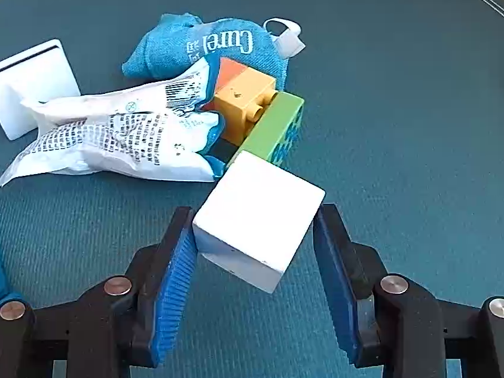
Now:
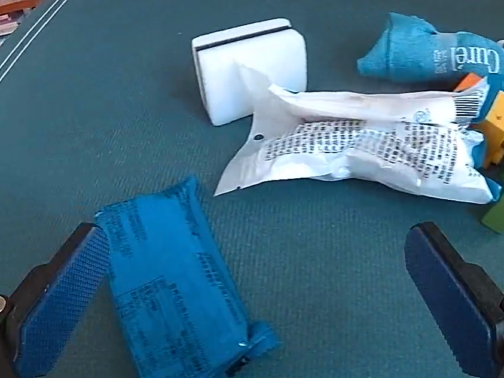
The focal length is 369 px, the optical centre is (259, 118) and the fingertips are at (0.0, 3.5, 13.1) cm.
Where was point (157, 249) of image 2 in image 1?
out of view
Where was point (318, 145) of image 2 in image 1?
[55, 143]
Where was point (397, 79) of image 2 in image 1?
[158, 75]
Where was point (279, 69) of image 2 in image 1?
[41, 85]
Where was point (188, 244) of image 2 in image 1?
out of view
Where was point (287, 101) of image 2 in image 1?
[37, 111]
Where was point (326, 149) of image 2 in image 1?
[61, 146]
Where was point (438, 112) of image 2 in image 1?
[151, 100]
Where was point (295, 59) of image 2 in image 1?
[59, 73]
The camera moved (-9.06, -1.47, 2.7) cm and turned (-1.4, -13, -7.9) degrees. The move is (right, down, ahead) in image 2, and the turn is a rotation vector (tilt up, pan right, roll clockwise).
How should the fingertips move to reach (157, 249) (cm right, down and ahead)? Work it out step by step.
In image 1: out of view, so can't triangulate
Estimated depth ≈ 13.5 cm
Right of the camera ≈ -4.0 cm
Down from the camera ≈ 5.2 cm
Offset = (right, down, depth) − fingertips = (-4.0, 5.2, 13.5) − (0.0, 3.5, 13.1) = (-4.0, 1.7, 0.4) cm
Between the fingers? maybe
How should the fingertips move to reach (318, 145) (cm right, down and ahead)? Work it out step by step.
In image 1: (55, 143)
Lens distortion: too large to triangulate
Estimated depth ≈ 15.5 cm
Right of the camera = (x − centre x) × depth / focal length = (318 − 259) × 15.5 / 369 = 2.5 cm
Down from the camera = (y − centre y) × depth / focal length = (145 − 118) × 15.5 / 369 = 1.1 cm
Offset = (right, down, depth) − fingertips = (2.5, 1.1, 15.5) − (0.0, 3.5, 13.1) = (2.5, -2.4, 2.4) cm
Between the fingers? no
